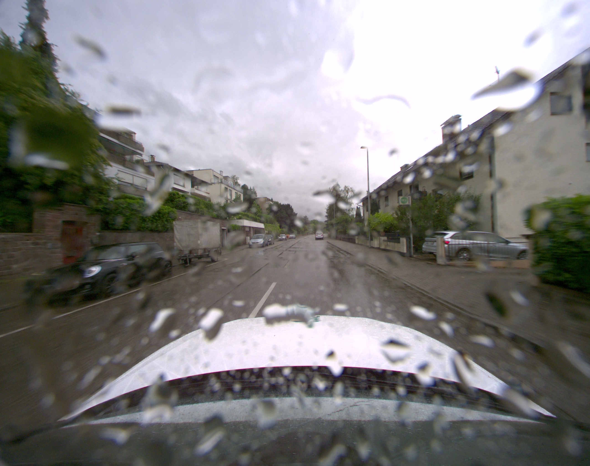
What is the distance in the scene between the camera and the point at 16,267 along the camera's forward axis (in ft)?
26.8

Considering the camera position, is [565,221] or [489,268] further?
[489,268]

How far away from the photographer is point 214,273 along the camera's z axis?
8519mm

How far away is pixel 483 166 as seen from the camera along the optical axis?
13.0 m

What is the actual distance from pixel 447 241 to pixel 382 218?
8.24 m

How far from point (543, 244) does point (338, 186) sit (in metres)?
58.0

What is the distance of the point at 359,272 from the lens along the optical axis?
8.50m

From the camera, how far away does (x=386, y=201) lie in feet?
91.3

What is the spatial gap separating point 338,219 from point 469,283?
4519 centimetres

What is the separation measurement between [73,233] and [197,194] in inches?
1260

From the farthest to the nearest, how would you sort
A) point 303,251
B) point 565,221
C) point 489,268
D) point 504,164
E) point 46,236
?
1. point 303,251
2. point 504,164
3. point 46,236
4. point 489,268
5. point 565,221

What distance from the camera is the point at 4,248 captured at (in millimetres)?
7874

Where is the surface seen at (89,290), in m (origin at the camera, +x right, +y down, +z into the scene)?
(-5.21, 1.45, 5.49)

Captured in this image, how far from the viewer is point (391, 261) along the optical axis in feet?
34.9

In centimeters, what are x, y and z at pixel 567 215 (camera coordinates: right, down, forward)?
(542, -31, 446)

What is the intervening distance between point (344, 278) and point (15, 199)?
14.9m

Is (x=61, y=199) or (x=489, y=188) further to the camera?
(x=489, y=188)

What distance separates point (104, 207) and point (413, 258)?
1649 centimetres

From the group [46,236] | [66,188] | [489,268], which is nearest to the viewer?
[489,268]

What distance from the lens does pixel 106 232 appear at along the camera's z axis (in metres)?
11.6

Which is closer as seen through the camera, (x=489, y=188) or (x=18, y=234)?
(x=18, y=234)

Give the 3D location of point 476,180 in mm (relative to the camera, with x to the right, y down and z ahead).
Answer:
(10863, -3084, 13531)

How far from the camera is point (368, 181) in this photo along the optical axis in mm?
18990
